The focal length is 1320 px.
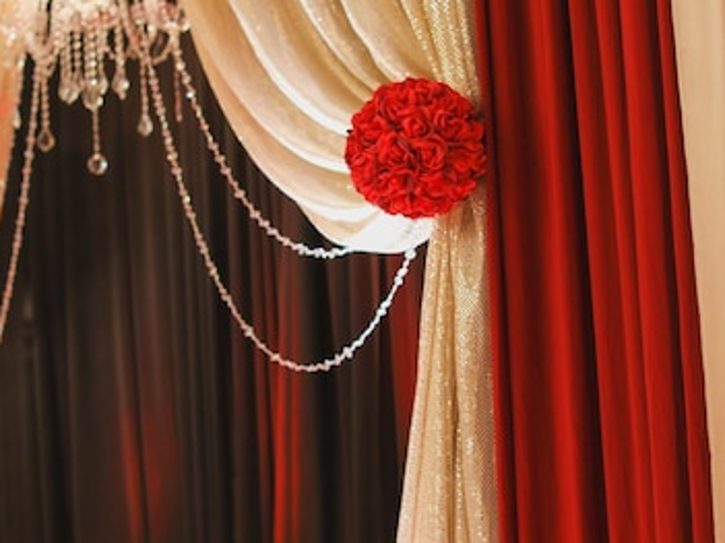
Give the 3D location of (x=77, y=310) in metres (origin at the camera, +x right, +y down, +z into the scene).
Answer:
(-0.97, 0.13, 4.53)

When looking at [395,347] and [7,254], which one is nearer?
[395,347]

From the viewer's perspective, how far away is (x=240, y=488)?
398cm

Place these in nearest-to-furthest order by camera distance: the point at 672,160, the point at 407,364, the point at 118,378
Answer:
1. the point at 672,160
2. the point at 407,364
3. the point at 118,378

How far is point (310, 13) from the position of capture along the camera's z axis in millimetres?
3117

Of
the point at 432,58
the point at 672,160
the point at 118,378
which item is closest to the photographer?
the point at 672,160

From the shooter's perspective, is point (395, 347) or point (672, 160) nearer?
point (672, 160)

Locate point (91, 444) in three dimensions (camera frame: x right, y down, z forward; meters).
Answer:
(-0.91, 0.59, 4.50)

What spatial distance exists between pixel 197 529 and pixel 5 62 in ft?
5.19

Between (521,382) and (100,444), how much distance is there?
2.14m

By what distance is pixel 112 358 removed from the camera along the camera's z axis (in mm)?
4444

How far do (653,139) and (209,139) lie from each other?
62.5 inches

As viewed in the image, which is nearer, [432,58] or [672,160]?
[672,160]

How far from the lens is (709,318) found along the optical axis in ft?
7.81

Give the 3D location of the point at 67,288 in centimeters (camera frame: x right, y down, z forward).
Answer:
(-101, 6, 456)

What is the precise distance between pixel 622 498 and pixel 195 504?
6.26 ft

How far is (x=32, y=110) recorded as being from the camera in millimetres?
4462

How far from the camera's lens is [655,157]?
8.17 ft

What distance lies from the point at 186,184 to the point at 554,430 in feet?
6.01

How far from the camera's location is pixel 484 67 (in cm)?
281

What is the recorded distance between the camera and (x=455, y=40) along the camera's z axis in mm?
2877

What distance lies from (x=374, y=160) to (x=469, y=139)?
0.20 metres

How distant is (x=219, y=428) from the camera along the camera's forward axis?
4.08m
